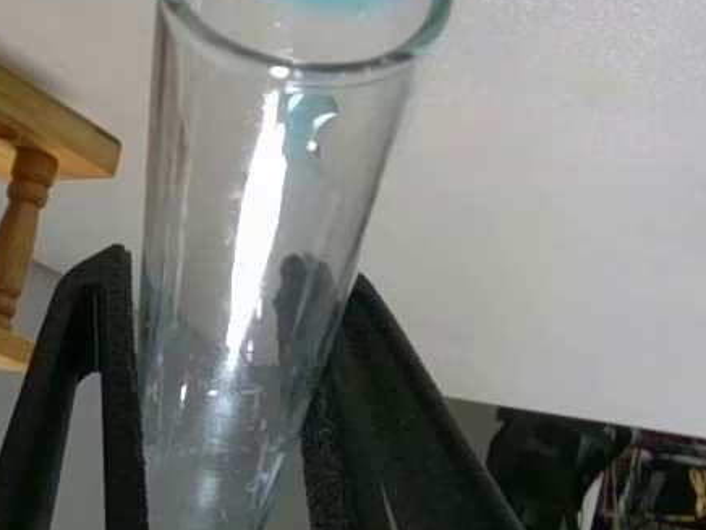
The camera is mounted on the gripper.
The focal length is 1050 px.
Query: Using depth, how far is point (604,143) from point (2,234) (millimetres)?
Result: 193 millimeters.
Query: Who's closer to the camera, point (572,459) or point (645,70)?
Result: Point (645,70).
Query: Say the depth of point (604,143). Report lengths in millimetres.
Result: 288 millimeters.
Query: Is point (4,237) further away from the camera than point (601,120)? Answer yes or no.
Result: Yes.
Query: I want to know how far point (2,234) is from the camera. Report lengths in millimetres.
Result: 348 millimeters.
